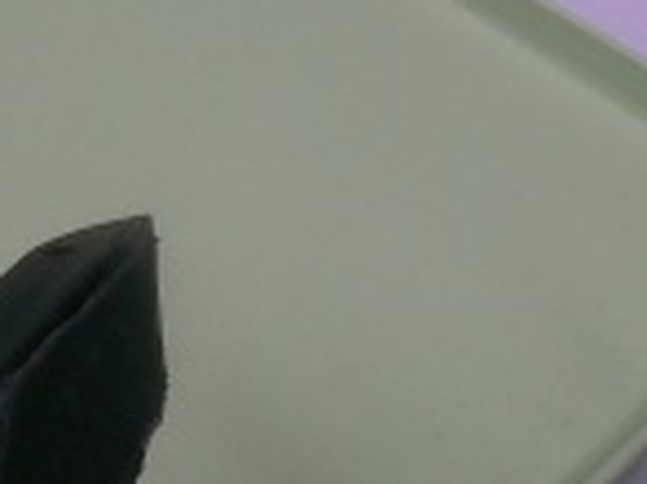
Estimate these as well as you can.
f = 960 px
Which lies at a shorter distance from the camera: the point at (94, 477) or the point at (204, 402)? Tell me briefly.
Going with the point at (94, 477).
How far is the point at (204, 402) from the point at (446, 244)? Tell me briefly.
Best guess: 2.5 inches.
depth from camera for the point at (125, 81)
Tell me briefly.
Around 9.6 inches.
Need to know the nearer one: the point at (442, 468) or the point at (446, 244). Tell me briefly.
The closer one is the point at (442, 468).
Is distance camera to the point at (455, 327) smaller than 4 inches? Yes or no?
No.
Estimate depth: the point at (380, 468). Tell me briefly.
About 6.8 inches.
